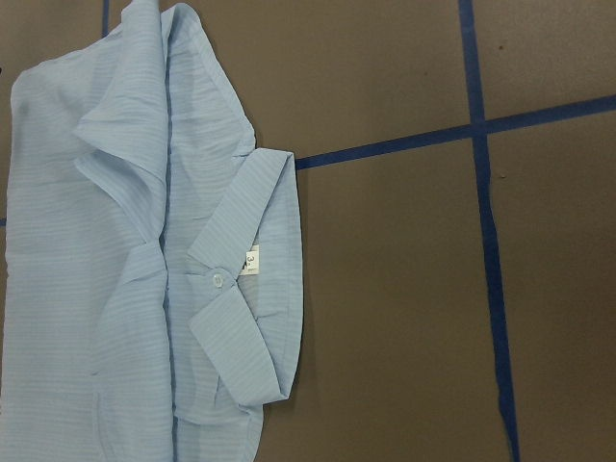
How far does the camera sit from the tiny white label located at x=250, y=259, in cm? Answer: approximately 38.3 centimetres
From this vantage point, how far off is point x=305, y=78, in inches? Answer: approximately 15.3 inches
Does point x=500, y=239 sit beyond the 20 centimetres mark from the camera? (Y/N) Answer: Y
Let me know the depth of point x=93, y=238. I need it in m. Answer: approximately 0.472 metres
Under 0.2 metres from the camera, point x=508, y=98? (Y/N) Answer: N
